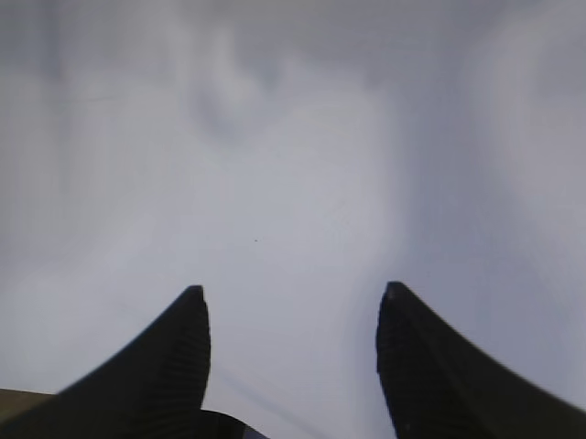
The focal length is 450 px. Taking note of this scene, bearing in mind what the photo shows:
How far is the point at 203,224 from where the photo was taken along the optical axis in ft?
0.894

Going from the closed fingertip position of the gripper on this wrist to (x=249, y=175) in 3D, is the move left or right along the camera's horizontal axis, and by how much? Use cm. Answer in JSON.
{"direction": "left", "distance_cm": 2.5}

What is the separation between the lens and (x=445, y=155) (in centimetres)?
24.6

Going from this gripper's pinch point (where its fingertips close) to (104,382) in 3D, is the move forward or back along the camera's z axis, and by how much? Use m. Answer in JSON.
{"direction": "back", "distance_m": 0.046}

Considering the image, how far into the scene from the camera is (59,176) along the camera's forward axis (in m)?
0.270

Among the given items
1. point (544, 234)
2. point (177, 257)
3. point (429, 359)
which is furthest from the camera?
point (177, 257)

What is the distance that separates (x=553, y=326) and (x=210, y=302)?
21.1 cm

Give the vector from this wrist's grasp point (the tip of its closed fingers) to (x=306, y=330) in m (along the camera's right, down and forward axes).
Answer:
(0.009, 0.057, 0.168)

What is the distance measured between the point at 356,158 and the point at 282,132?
4.4 cm

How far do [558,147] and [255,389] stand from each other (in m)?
0.238

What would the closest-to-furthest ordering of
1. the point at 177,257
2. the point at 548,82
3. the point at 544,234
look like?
the point at 548,82, the point at 544,234, the point at 177,257

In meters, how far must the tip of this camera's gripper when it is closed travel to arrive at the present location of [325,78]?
0.150

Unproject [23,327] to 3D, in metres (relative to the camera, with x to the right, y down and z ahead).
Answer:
(-0.185, 0.085, 0.308)

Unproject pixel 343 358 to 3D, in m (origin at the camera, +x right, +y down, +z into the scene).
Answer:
(0.032, 0.102, 0.293)

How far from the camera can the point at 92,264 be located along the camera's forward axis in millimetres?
288

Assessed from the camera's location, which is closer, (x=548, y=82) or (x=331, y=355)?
(x=548, y=82)

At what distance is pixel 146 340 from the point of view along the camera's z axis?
0.291 feet

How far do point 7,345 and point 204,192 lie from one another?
186mm

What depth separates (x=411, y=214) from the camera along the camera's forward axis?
0.847 feet

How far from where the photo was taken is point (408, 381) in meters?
0.094

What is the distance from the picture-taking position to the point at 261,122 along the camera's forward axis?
0.817 ft

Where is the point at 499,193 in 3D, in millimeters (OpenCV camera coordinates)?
(113, -5, 250)

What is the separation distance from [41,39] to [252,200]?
143 mm

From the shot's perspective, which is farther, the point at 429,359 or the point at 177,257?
the point at 177,257

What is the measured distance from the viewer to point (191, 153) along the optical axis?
0.258 meters

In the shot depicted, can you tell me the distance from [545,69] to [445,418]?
0.210 m
